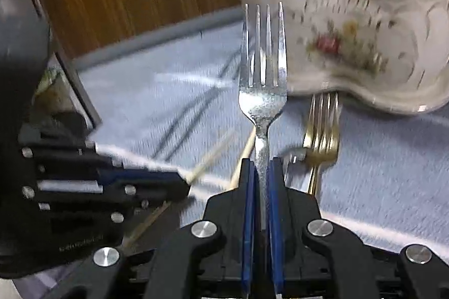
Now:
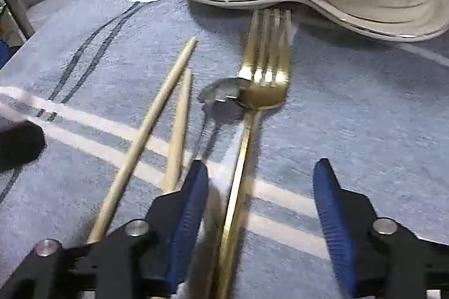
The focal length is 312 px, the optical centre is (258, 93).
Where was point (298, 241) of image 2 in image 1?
hidden
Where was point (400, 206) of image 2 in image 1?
[416, 223]
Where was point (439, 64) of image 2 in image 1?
[446, 126]
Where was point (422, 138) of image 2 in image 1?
[432, 179]
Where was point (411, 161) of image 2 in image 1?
[424, 194]
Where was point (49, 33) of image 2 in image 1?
[139, 108]
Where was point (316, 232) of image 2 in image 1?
hidden
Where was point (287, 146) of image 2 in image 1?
[339, 189]
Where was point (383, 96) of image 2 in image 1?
[404, 152]
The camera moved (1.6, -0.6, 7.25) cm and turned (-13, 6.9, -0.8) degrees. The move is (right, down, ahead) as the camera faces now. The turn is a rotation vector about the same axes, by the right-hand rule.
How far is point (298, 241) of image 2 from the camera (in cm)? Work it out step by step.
Same point in image 1: hidden, so can't triangulate
Depth: about 11.4 cm
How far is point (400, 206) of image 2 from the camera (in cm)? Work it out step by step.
Same point in image 1: (416, 223)
Lens distortion: too large to triangulate
Depth: about 11.8 cm
